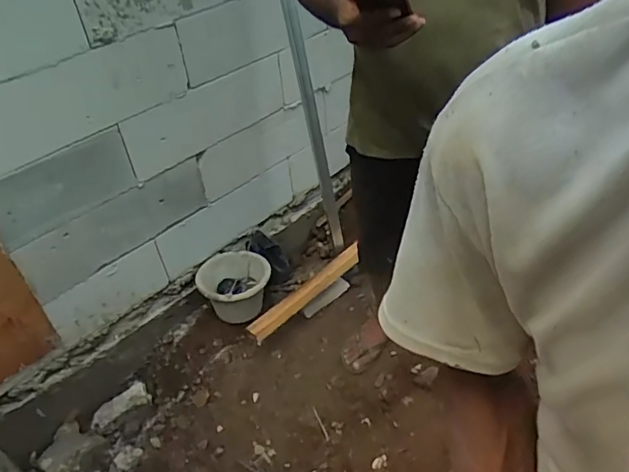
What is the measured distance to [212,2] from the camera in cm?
139.6

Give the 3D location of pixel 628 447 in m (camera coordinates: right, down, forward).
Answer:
(0.162, 0.109, 0.264)

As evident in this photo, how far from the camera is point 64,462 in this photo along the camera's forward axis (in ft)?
5.24

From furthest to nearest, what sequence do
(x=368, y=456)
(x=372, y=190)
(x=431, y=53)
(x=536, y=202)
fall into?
1. (x=368, y=456)
2. (x=372, y=190)
3. (x=431, y=53)
4. (x=536, y=202)

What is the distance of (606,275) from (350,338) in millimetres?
1551

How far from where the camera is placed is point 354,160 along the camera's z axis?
3.688 feet

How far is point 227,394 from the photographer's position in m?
1.66

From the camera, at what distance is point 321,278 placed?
1749 millimetres

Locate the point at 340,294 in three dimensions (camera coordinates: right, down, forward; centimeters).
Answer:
(9.4, 21.1, 183.9)

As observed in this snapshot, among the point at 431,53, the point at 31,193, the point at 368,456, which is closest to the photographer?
the point at 431,53

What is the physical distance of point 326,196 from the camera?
74.19 inches

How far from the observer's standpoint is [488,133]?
249mm

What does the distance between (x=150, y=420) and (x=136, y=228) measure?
62.0 centimetres

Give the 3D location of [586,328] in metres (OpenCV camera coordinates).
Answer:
(0.131, 0.045, 0.247)

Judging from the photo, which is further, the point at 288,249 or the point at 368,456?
the point at 288,249

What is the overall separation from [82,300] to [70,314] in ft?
0.17

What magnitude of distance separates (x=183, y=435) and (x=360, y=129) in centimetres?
110.7

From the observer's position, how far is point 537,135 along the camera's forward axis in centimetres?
23.5

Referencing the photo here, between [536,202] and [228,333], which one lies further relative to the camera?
[228,333]

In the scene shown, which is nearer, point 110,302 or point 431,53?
point 431,53

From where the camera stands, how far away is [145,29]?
1370 millimetres

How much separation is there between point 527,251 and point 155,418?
1.63m

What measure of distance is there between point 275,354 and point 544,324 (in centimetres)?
150.9
